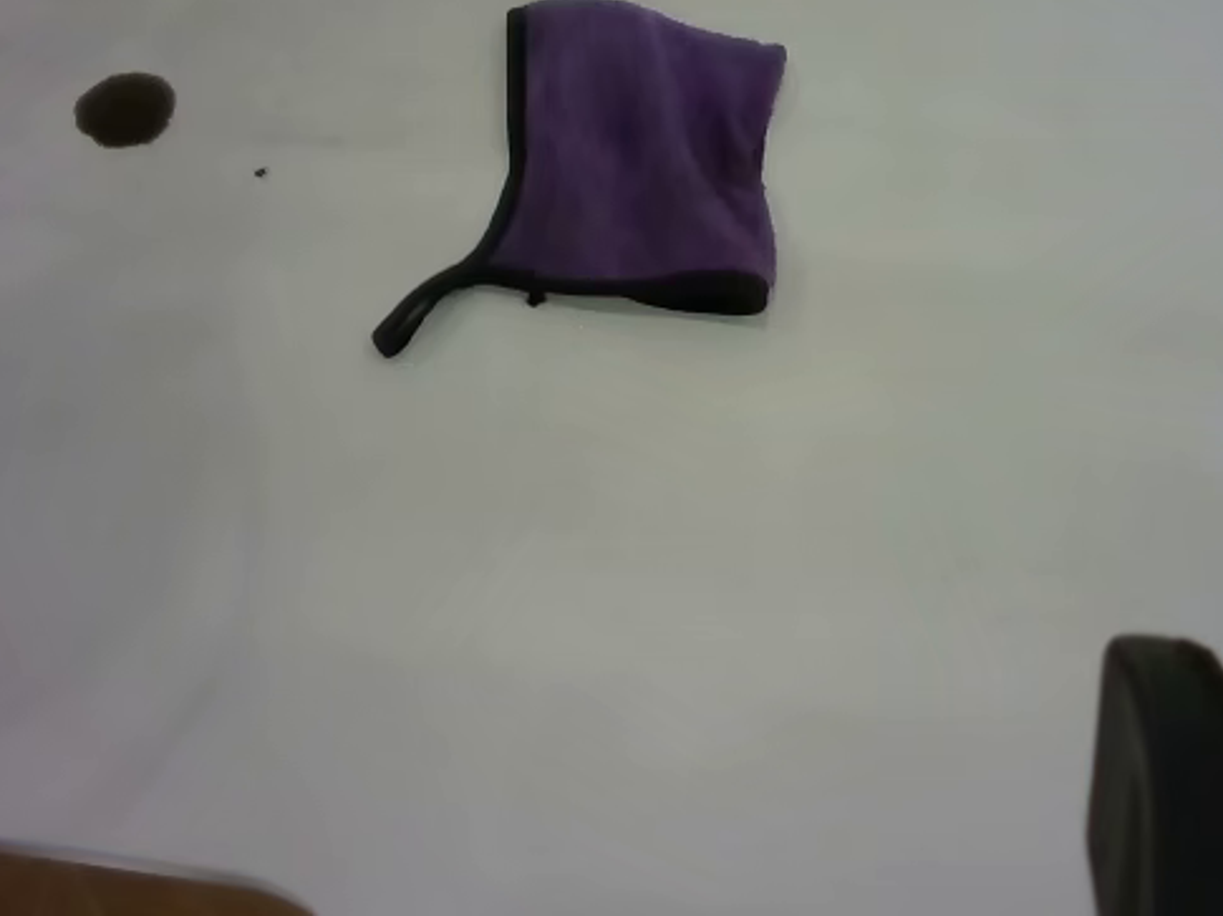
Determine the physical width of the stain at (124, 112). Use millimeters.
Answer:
37
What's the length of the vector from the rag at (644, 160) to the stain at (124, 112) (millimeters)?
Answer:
199
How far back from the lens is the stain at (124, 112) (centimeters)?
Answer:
58.5
